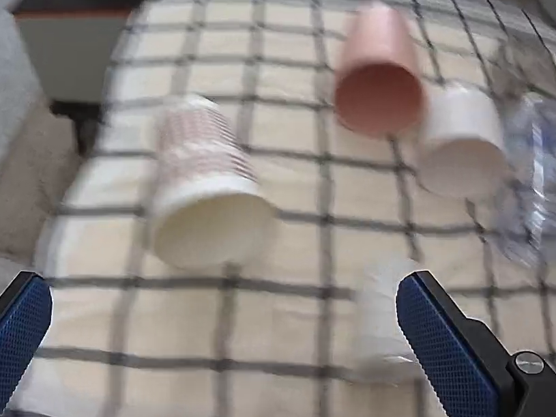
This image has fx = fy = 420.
### If I put my fingers on the left side of the checkered paper cup at x=211, y=215, from the camera's view, are they between the checkered paper cup at x=211, y=215 and the white cup at x=461, y=140?
no

### If the robot must leave behind whichever item appears nearer the top of the photo, which of the checkered paper cup at x=211, y=215 or the white cup at x=461, y=140 does it take?
the checkered paper cup

### Scanning the photo bottom row first and moving up, which gets encountered later, the white cup at x=461, y=140 or the checkered paper cup at x=211, y=215?
the white cup

### Once the image is turned upside down by a half-turn rotation, is the white cup at x=461, y=140 on the left or right of the checkered paper cup at x=211, y=215?
left

